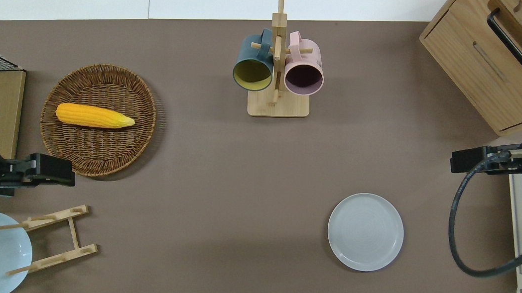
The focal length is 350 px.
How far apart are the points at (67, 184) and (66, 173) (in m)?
0.04
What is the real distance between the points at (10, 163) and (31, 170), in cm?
2.3
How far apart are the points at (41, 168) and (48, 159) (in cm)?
1.6
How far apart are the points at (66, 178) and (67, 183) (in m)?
0.05
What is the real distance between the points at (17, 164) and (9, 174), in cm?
1.4
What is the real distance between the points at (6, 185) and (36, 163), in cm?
4.9
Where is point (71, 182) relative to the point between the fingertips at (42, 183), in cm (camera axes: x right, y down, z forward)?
4.9, -0.3, -0.9
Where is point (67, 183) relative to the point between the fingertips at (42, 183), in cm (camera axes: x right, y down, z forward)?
4.8, -0.2, -1.5
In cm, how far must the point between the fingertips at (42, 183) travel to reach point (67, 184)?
5.0
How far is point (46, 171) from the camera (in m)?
0.41
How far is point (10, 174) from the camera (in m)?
0.40
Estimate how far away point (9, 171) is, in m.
0.40
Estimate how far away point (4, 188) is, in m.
0.41
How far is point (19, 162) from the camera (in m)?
0.41
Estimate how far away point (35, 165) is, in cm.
40.6
